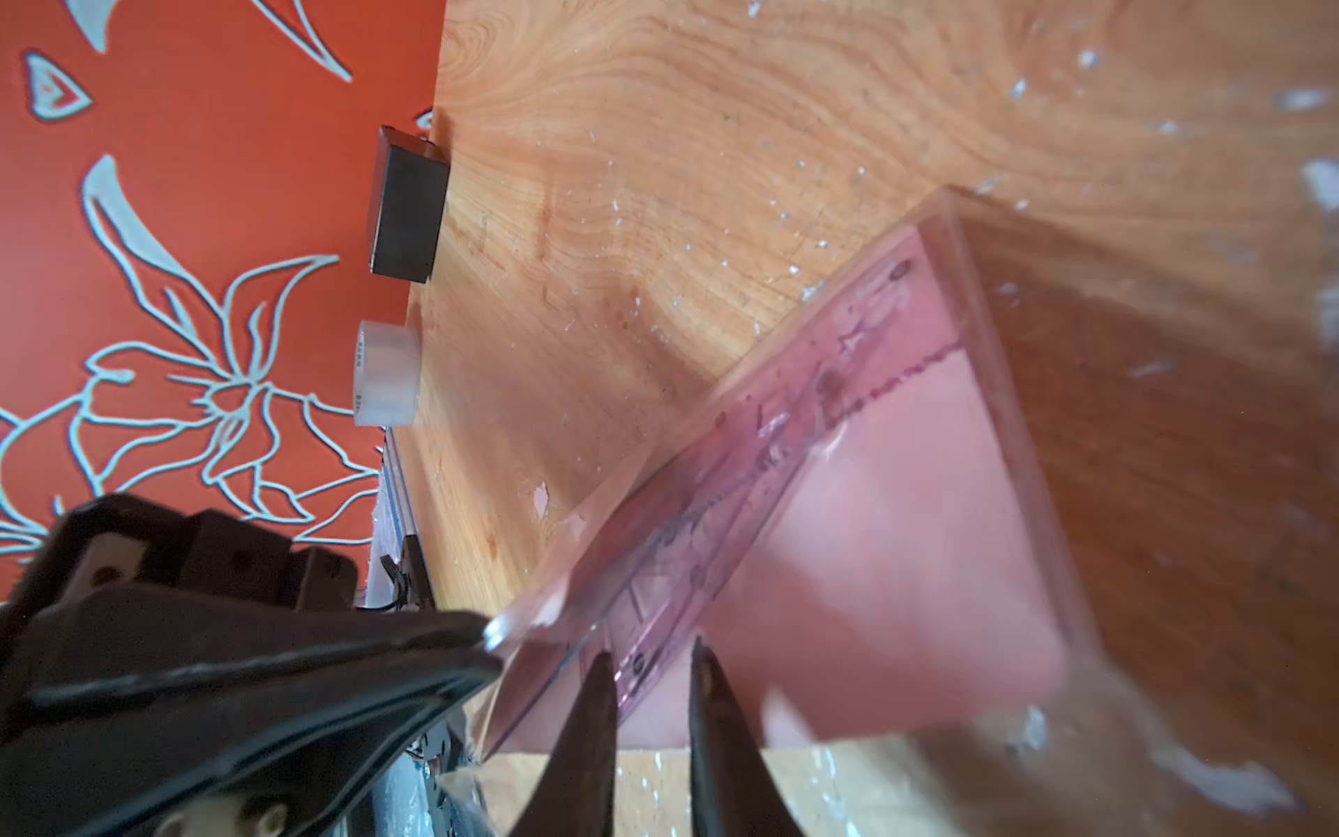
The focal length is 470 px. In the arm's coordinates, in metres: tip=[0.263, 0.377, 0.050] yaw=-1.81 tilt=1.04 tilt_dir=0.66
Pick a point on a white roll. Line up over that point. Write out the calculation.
White roll: at (388, 374)
Spot straight below the gripper: (755, 643)
Offset right in the picture: about -0.408 m
Offset up in the picture: about 0.111 m
Picture right, in the arm's axes = (cos(yaw), sin(yaw)) = (cos(-1.81), sin(-1.81)) = (-0.237, -0.972)
Picture up, in the arm's axes = (-sin(yaw), cos(yaw)) = (0.972, -0.237)
Move = offset right * picture right + offset up * picture up = -0.408 * (-0.237, -0.972) + 0.111 * (0.972, -0.237) = (0.205, 0.370) m
New position = tip + move = (0.263, 0.377) + (0.205, 0.370) = (0.468, 0.747) m
Length of the move = sqrt(0.205^2 + 0.370^2) = 0.423 m
Lined up to begin with (within 0.02 m)? 0.423 >= 0.02, so no
